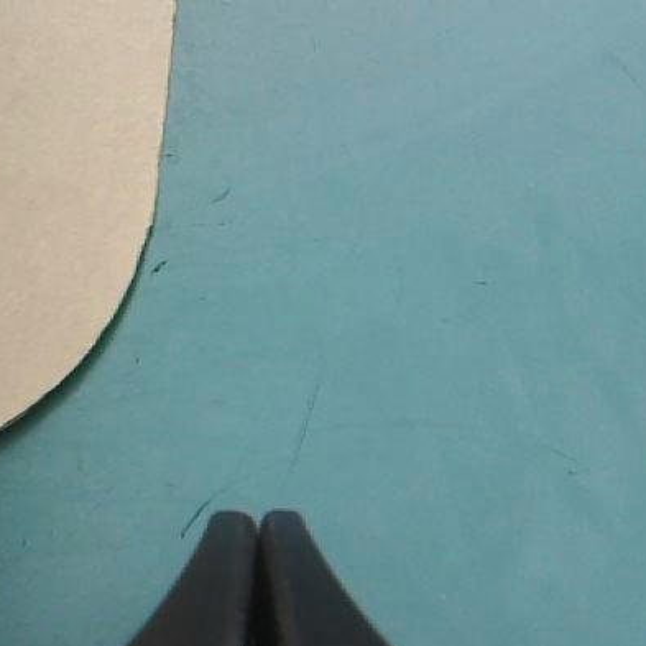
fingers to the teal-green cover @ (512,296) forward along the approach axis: 14.3 centimetres
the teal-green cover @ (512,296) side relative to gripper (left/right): Right
